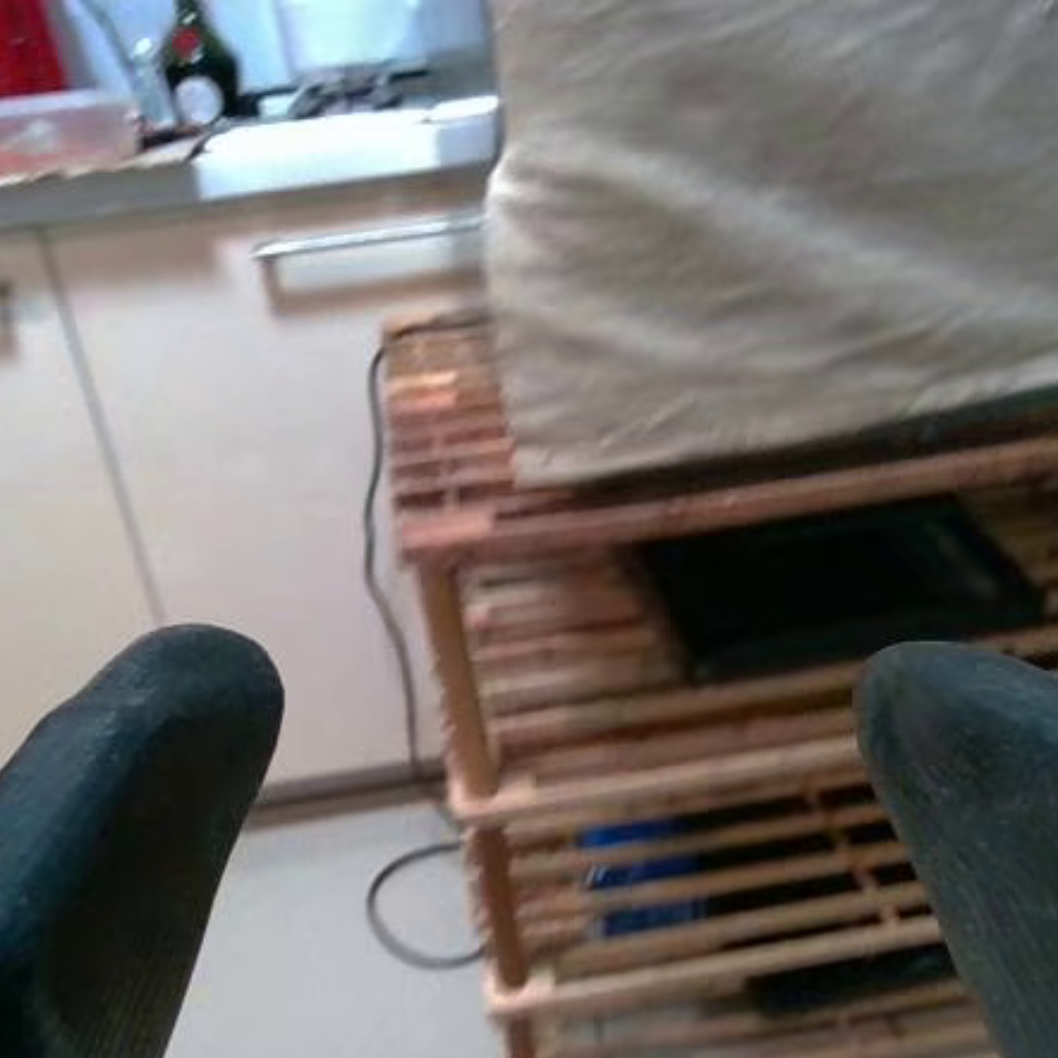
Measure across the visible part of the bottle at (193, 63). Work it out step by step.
True size ≈ 8.8 cm
Edges: (163, 73), (232, 52)
Apparent size = √((232 − 163)² + (73 − 52)²) = 72 px
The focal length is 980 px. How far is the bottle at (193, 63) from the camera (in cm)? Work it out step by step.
Distance from the camera = focal length × true size ÷ apparent size = 980 × 8.8 ÷ 72 = 119.8 cm
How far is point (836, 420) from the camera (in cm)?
49.9
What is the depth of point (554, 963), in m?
0.740
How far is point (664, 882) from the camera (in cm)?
78.8
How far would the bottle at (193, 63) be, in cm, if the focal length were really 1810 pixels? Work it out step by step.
Distance from the camera = focal length × true size ÷ apparent size = 1810 × 8.8 ÷ 72 = 221.2 cm
